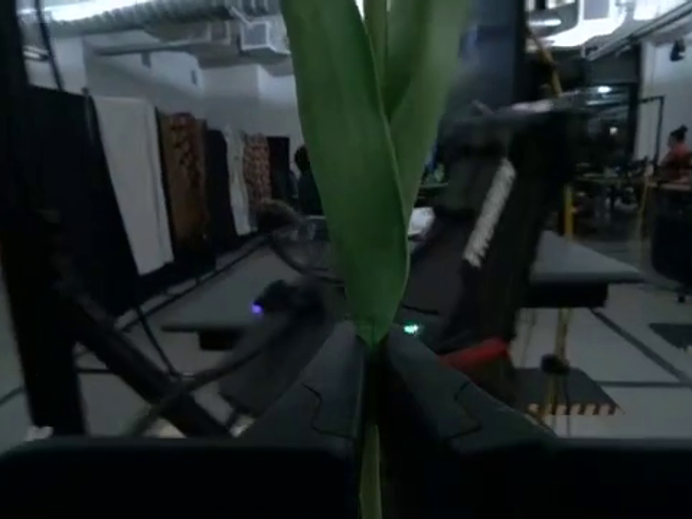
Checking: how far is the point at (438,284) from the long green leaf at (356,172)?
approximately 22.5 centimeters
Of the two, the point at (438,284) and the long green leaf at (356,172), which is closest to the camera?
the long green leaf at (356,172)
Of the point at (619,345) and the point at (346,358), which has the smaller depth?
the point at (346,358)
How far away from the viewer does the point at (394,84) sit?
approximately 9.8 centimeters
Between the point at (633,152) and the point at (345,240), what's closest to the camera?
the point at (345,240)
Depth of the point at (215,260) from the viewer?
approximately 479.3 centimeters
The point at (619,345) is how far from the point at (215,260)?
approximately 360.4 centimeters
